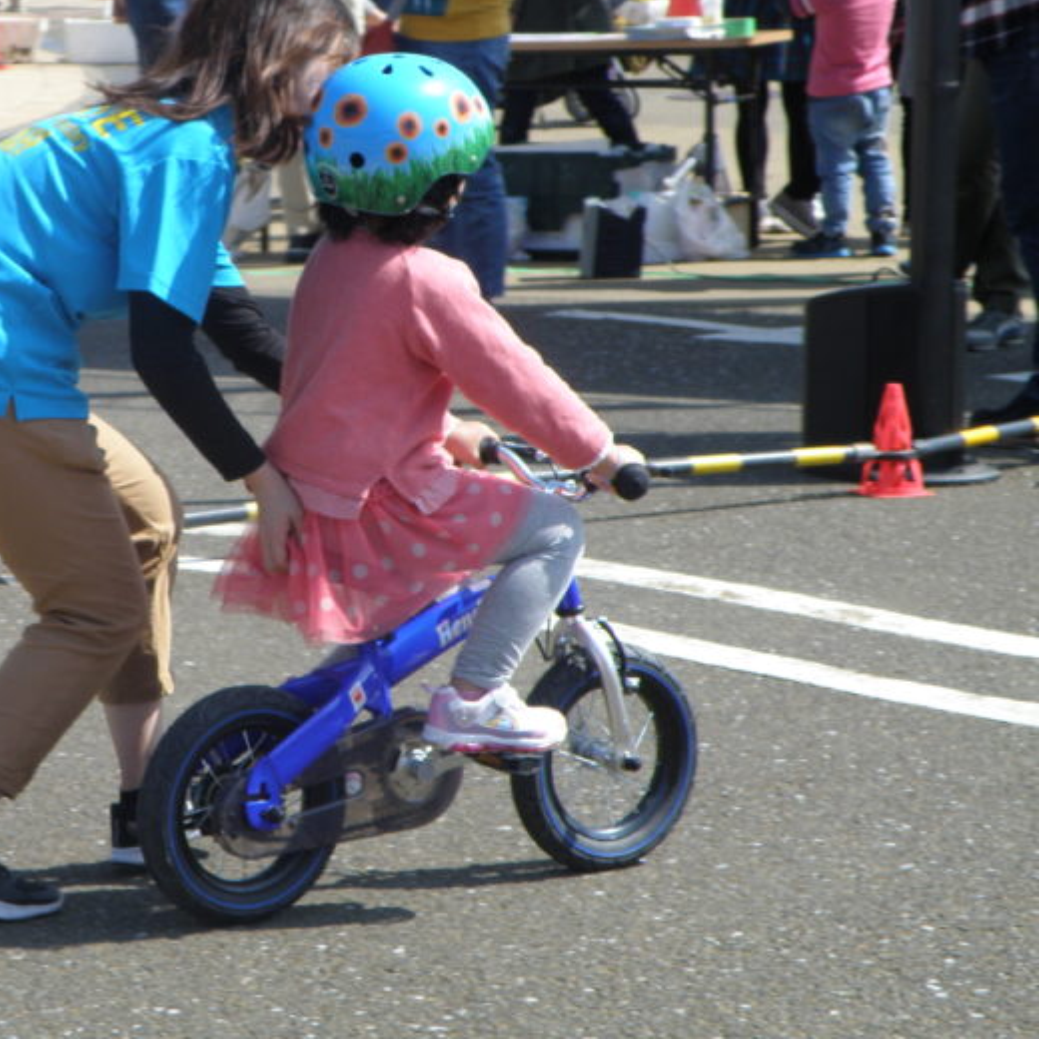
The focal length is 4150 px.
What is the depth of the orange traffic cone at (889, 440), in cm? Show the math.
Endpoints: (888, 383), (915, 497)
Physical span ≈ 35.5 cm
Apparent span = sqrt((915 - 888)^2 + (497 - 383)^2) = 117 px
Depth = focal length * physical span / apparent span = 4150 * 35.5 / 117 = 1259.2 cm
